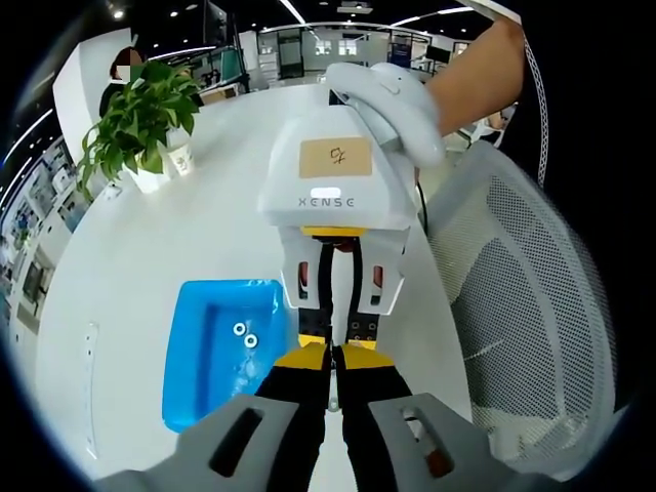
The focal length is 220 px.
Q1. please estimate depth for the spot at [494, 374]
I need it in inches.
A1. The depth is 6.6 in.

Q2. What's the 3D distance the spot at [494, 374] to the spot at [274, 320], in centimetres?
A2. I get 25.9 cm.

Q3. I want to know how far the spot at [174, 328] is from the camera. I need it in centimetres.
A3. The spot at [174, 328] sits about 16.8 cm away.

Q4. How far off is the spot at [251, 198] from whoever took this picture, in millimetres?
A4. It's about 369 mm away.

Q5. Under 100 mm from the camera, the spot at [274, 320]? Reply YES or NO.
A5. NO

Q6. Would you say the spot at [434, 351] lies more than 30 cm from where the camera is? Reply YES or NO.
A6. NO

